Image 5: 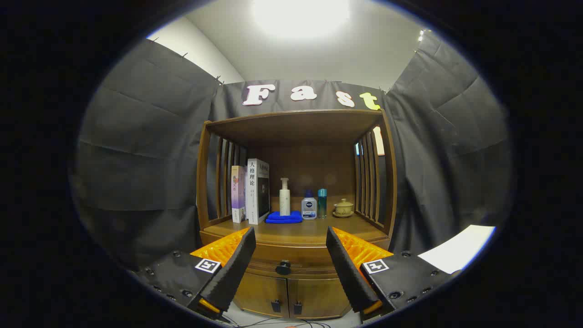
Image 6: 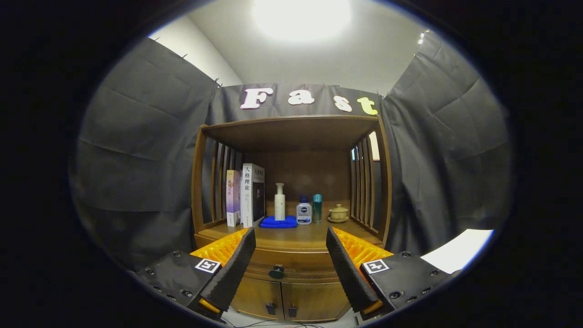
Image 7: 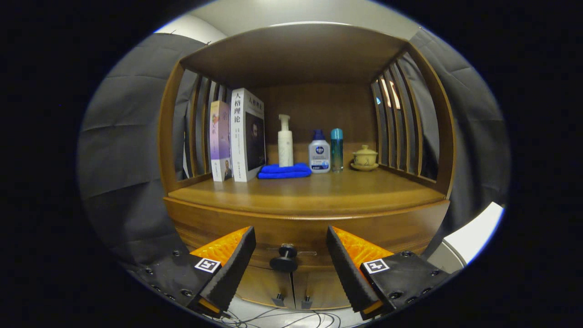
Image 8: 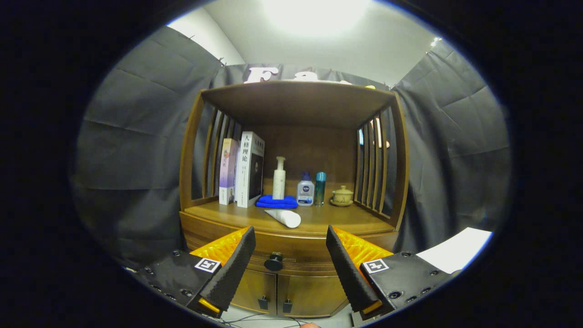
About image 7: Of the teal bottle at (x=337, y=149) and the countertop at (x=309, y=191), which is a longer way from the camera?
the teal bottle

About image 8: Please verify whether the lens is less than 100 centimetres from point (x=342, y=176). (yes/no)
yes

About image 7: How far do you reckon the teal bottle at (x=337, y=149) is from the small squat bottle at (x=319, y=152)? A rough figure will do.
about 6 centimetres

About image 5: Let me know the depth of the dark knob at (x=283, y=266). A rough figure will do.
about 28 centimetres

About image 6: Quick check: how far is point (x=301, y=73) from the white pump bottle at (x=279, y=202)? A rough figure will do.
about 276 centimetres

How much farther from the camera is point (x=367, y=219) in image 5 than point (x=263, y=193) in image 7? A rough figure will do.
21 centimetres

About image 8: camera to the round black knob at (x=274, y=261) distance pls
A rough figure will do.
about 23 centimetres

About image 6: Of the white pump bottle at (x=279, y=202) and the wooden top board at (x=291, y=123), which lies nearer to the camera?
the wooden top board

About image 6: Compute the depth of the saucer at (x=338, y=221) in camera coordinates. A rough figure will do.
about 53 centimetres

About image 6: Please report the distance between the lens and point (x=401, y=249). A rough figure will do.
about 75 centimetres

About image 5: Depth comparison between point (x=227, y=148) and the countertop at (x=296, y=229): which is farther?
point (x=227, y=148)

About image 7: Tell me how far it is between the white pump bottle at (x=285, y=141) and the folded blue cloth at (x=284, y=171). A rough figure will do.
about 10 centimetres

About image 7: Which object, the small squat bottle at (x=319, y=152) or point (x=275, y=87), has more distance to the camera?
point (x=275, y=87)

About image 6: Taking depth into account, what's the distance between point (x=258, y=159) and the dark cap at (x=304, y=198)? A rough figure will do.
about 33 centimetres

